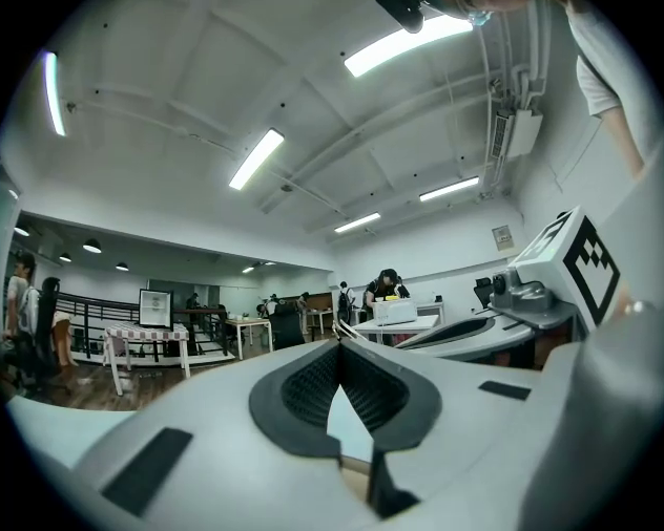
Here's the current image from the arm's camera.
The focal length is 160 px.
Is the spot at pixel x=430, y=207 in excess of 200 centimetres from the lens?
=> Yes
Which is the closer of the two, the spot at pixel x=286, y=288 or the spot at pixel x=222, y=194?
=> The spot at pixel x=222, y=194
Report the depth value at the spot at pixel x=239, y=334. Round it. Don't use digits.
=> Two hundred sixty-two centimetres
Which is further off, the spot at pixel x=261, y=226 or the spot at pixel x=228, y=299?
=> The spot at pixel x=228, y=299
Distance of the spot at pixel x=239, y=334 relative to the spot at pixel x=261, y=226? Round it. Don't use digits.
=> Two hundred forty-three centimetres
